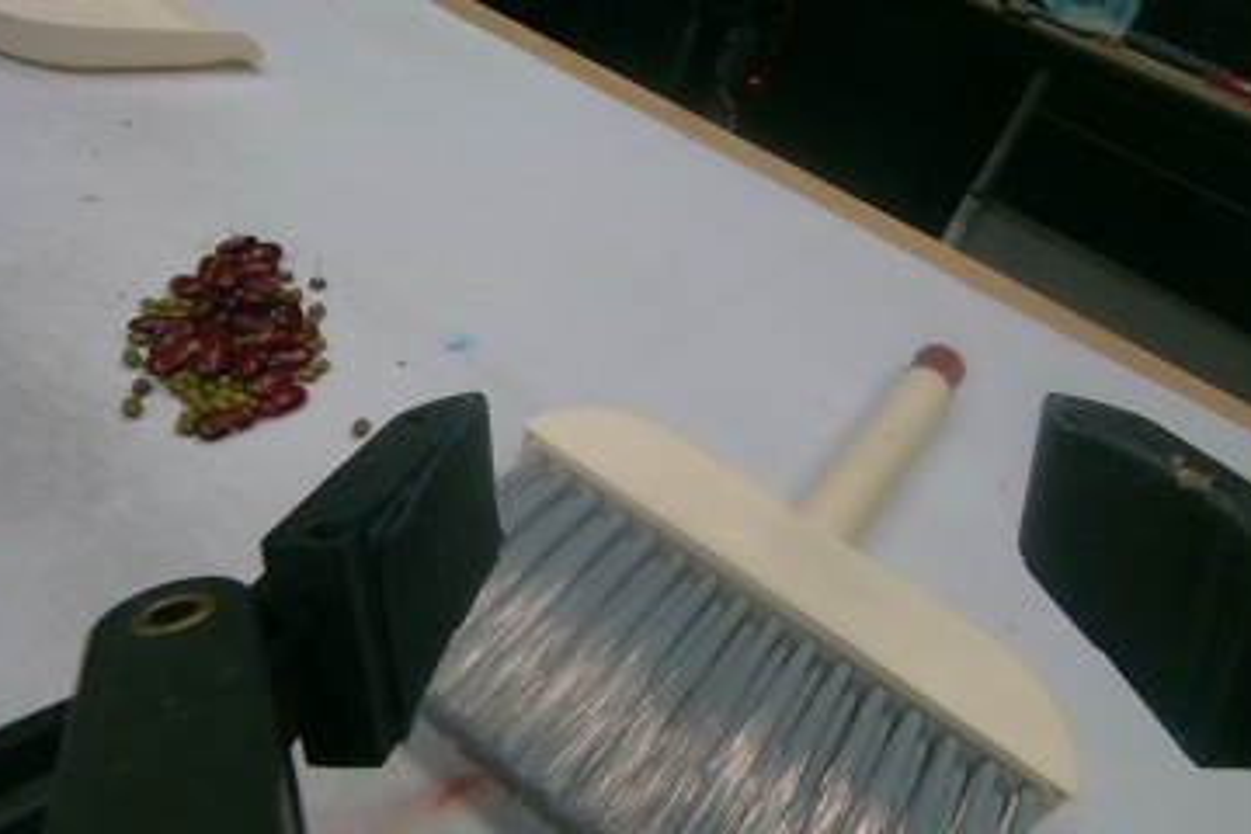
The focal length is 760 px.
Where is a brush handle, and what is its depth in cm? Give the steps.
Pixel: (867, 467)
Endpoints: (866, 425), (911, 458)
Apparent size = sqrt((911 - 866)^2 + (458 - 425)^2) = 56 px
Physical size ≈ 2.0 cm
Distance = focal length * physical size / apparent size = 760 * 2.0 / 56 = 27.1 cm
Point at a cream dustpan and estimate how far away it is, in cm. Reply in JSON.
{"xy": [39, 36], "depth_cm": 30.6}
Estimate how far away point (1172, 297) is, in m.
1.50
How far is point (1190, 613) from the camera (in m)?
0.07
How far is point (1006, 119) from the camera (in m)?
1.56
